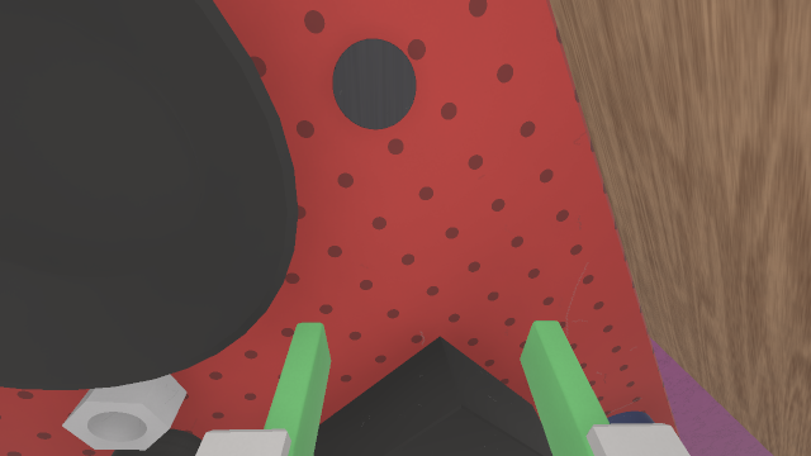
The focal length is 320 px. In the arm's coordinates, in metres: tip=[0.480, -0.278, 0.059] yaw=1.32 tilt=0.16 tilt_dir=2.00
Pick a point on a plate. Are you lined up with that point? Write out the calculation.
Plate: at (133, 191)
Spot straight below the gripper: (414, 291)
Error right in the image: about -0.090 m
Error up in the image: about 0.054 m
Image right, in the arm's axes = (cos(yaw), sin(yaw)) = (cos(1.32), sin(1.32)) = (0.248, 0.969)
Image up, in the arm's axes = (-sin(yaw), cos(yaw)) = (-0.969, 0.248)
Move = error right * image right + error up * image up = -0.090 * (0.248, 0.969) + 0.054 * (-0.969, 0.248) = (-0.075, -0.074) m
New position = tip + move = (0.480, -0.278) + (-0.075, -0.074) = (0.405, -0.352) m
Length of the move = sqrt((-0.075)^2 + (-0.074)^2) = 0.105 m
Lined up (within 0.02 m)? 0.105 >= 0.02, so no
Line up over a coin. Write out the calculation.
Coin: at (374, 84)
Spot straight below the gripper: (414, 291)
Error right in the image: about -0.014 m
Error up in the image: about 0.084 m
Image right, in the arm's axes = (cos(yaw), sin(yaw)) = (cos(1.32), sin(1.32)) = (0.248, 0.969)
Image up, in the arm's axes = (-sin(yaw), cos(yaw)) = (-0.969, 0.248)
Move = error right * image right + error up * image up = -0.014 * (0.248, 0.969) + 0.084 * (-0.969, 0.248) = (-0.085, 0.007) m
New position = tip + move = (0.480, -0.278) + (-0.085, 0.007) = (0.395, -0.271) m
Length of the move = sqrt((-0.085)^2 + 0.007^2) = 0.085 m
Already lined up (within 0.02 m)? 0.085 >= 0.02, so no
